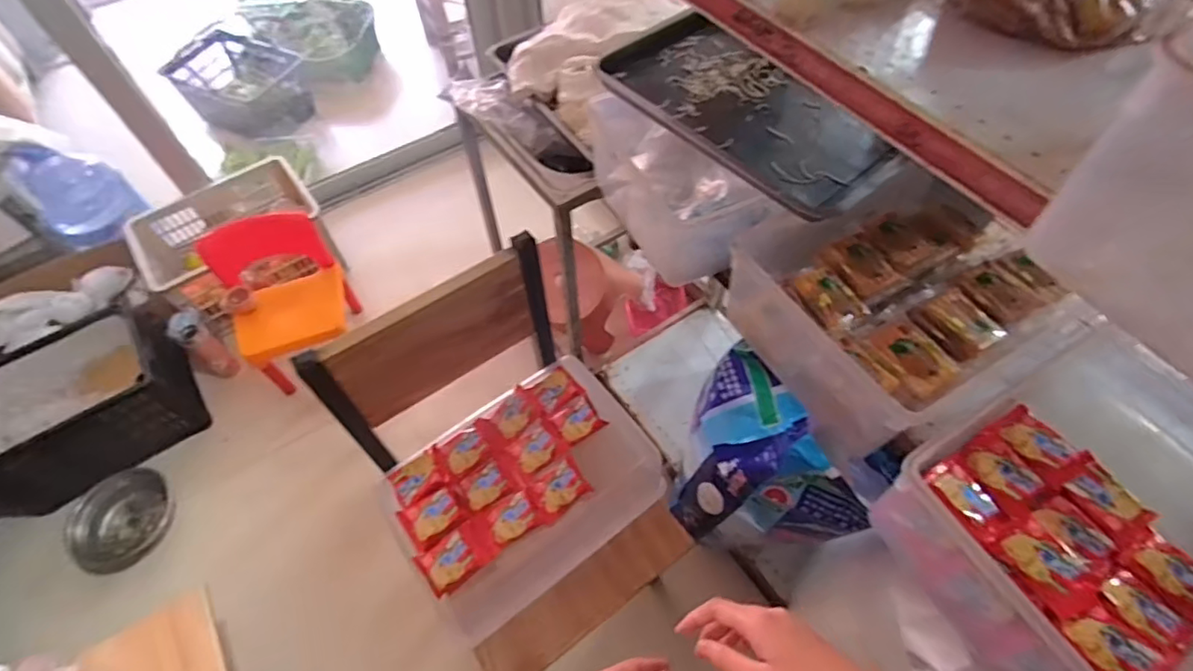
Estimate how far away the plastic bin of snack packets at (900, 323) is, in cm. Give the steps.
Edge pixels: (773, 372), (990, 214)
Physical size ≈ 34.2 cm
Size in pixels = √((990 − 773)² + (372 − 214)²) = 268 px
Focal length ≈ 570 px
Depth = focal length × physical size / size in pixels = 570 × 34.2 / 268 = 72.7 cm
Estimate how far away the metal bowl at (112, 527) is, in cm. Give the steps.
Edge pixels: (72, 559), (164, 478)
Physical size ≈ 29.0 cm
Size in pixels = √((164 − 72)² + (559 − 478)²) = 123 px
Depth = focal length × physical size / size in pixels = 570 × 29.0 / 123 = 134.4 cm
